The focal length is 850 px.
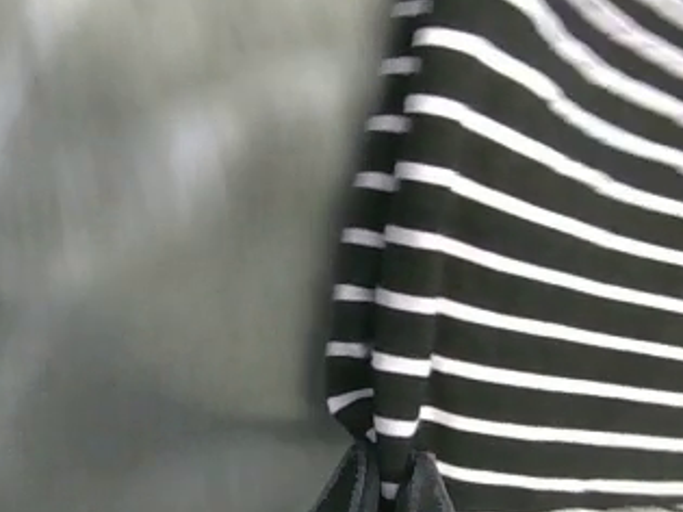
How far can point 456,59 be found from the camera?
5.82 inches

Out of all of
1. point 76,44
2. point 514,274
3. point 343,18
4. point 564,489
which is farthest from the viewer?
point 564,489

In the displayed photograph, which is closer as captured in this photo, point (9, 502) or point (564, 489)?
point (9, 502)

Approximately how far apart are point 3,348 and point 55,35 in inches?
1.73

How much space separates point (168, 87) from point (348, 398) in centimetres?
6.3

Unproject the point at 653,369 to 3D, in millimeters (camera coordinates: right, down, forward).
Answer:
(77, 28, 201)

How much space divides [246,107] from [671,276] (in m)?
0.11

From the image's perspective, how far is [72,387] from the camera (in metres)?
0.13

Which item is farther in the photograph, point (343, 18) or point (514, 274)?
point (514, 274)

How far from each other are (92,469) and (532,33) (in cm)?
10.7

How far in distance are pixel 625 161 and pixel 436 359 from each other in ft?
0.20

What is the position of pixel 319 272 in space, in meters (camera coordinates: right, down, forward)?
(-0.004, 0.003, 0.154)

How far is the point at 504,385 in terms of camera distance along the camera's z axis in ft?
0.57

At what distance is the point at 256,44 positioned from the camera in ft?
0.45

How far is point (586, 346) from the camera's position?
186 millimetres

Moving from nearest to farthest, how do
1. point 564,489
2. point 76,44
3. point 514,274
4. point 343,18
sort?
point 76,44 → point 343,18 → point 514,274 → point 564,489

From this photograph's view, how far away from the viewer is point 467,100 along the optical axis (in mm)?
151

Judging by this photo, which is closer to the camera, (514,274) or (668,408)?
(514,274)

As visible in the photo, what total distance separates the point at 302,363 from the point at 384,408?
0.02m

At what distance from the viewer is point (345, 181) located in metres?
0.15

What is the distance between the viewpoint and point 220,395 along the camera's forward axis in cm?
14.8

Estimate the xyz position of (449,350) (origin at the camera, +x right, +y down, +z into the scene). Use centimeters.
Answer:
(2.1, 1.8, 16.4)

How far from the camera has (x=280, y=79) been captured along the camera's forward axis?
0.463 feet
